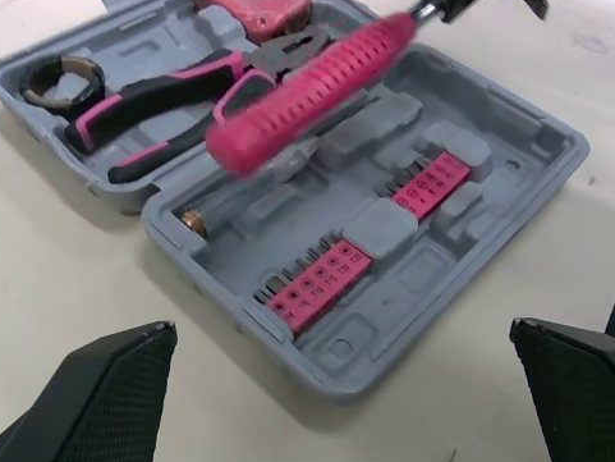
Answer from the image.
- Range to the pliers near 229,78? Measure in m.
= 0.269
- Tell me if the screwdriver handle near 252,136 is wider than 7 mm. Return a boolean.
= True
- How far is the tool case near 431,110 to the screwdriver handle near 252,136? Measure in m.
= 0.137
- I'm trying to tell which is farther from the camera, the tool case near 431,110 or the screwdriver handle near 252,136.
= tool case
